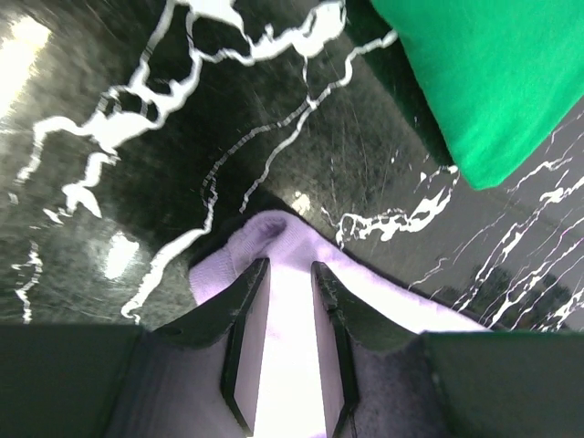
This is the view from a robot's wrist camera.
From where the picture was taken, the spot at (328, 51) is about 12.1 centimetres away.
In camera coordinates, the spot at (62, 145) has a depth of 10.5 centimetres.
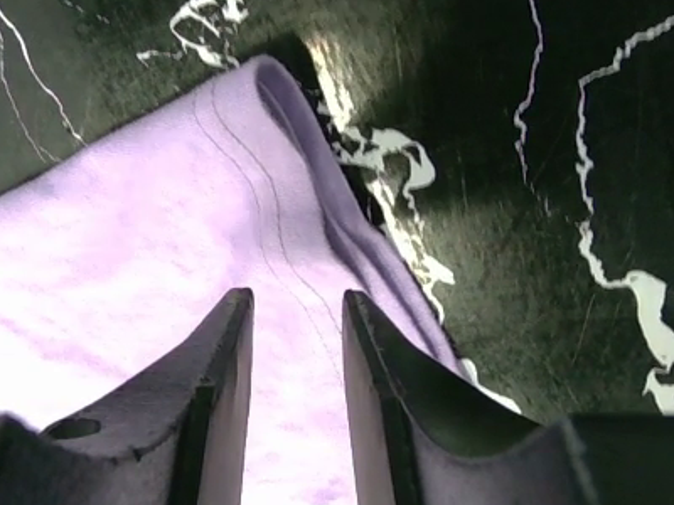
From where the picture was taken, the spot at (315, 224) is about 16.3 centimetres away.
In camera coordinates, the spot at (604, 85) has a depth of 13.0 centimetres.
